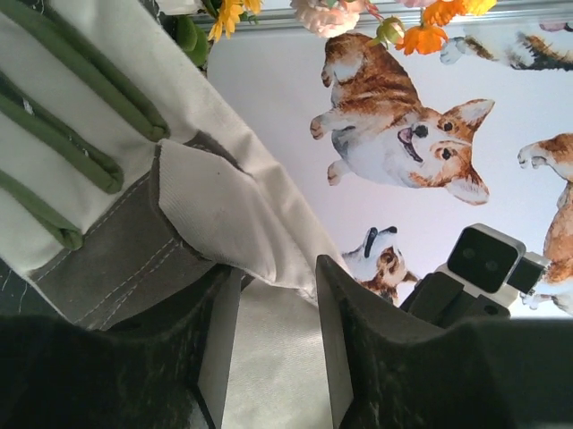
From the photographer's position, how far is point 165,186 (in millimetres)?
133

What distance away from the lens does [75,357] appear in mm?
37

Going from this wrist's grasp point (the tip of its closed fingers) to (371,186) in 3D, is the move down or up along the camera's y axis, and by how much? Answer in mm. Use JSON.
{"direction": "up", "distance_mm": 80}

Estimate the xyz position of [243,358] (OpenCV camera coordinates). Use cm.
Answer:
(-1.7, 6.6, 16.5)

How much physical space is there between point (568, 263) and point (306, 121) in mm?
547

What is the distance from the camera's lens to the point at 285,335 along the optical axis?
16.6 centimetres

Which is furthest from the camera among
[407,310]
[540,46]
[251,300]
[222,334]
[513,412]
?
[540,46]

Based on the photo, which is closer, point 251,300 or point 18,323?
point 18,323

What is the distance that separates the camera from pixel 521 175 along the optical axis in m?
0.648

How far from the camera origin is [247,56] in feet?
2.398

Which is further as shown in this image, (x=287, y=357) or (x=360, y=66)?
(x=360, y=66)

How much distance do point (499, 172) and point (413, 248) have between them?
21.5cm

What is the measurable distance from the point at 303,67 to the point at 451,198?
0.391 meters

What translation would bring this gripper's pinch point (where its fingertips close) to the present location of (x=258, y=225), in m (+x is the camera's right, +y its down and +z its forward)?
(-0.008, -0.015, 0.002)

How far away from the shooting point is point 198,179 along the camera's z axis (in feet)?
0.461

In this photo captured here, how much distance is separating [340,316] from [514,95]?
76.4 cm

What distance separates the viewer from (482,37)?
67.7 cm

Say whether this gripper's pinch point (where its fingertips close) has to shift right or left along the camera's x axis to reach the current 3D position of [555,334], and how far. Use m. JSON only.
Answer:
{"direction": "right", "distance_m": 0.027}

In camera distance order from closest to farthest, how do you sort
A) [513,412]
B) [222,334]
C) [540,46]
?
1. [513,412]
2. [222,334]
3. [540,46]

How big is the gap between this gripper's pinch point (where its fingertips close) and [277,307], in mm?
29

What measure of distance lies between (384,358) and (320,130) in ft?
2.236

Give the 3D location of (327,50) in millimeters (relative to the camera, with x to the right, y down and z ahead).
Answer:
(97, -342, 712)

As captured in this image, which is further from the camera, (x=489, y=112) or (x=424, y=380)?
(x=489, y=112)

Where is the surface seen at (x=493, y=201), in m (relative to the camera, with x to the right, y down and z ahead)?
(0.400, -0.030, 0.651)

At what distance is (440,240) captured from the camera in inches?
25.87

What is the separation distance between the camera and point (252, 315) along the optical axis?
163 millimetres

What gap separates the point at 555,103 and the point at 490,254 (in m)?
0.585
